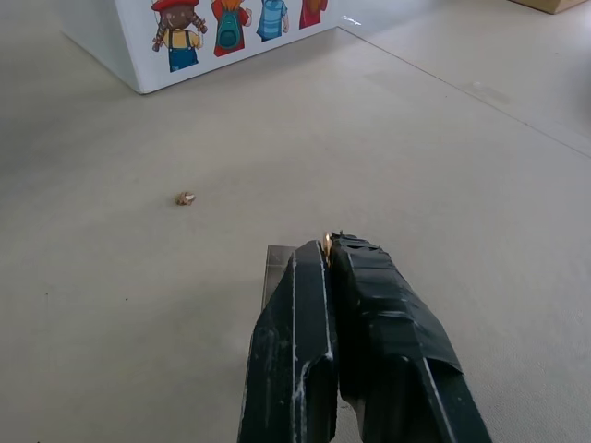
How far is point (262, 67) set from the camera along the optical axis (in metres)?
0.269

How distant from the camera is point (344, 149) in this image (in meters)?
0.204

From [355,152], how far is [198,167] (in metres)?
0.085

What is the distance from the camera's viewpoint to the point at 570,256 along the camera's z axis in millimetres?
160

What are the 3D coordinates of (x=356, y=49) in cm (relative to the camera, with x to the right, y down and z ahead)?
(5.5, -13.9, 29.4)

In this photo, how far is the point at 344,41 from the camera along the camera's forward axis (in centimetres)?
30.1

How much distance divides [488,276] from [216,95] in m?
0.191

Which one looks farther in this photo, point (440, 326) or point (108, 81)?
point (108, 81)

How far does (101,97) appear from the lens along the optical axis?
0.771 feet

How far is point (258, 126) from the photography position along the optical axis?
8.61 inches

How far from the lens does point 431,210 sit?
17.4 cm

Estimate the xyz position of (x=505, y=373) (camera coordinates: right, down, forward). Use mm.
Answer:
(74, 51, 125)

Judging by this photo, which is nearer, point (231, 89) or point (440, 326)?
point (440, 326)

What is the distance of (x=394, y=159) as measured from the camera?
199 millimetres

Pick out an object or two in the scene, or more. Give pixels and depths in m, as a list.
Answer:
- gold coin (327,242): 0.095 m

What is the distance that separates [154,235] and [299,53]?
0.652 ft
